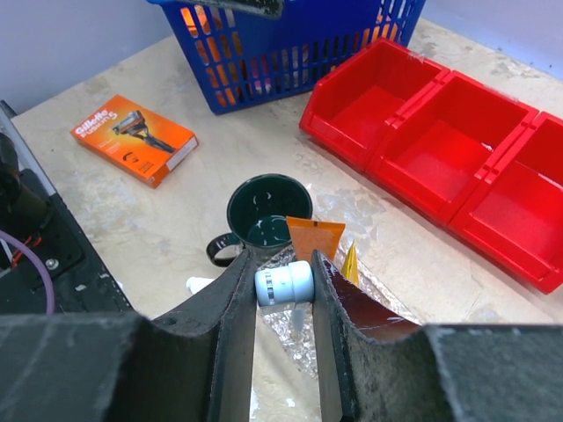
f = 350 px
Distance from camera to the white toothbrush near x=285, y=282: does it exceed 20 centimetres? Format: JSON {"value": false}
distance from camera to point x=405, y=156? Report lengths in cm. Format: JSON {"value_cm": 48.6}
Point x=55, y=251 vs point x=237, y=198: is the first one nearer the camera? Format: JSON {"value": false}
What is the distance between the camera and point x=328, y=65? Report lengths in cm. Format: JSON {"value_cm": 53.0}
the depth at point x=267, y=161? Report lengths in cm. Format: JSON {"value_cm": 50.2}
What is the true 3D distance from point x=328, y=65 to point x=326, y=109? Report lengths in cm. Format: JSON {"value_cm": 8.0}
